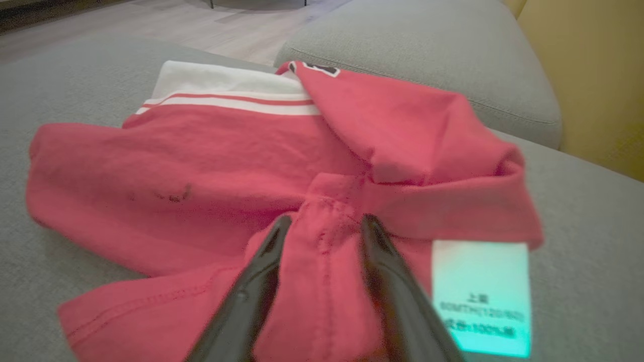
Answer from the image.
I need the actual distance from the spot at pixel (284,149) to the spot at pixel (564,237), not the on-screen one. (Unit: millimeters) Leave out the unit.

213

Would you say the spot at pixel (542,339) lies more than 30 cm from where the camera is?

nope

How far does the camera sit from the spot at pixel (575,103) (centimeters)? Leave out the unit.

40.6

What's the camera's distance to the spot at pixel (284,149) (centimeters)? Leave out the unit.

16.0

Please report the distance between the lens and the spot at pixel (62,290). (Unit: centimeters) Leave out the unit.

12.6

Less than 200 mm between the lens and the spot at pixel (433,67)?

nope

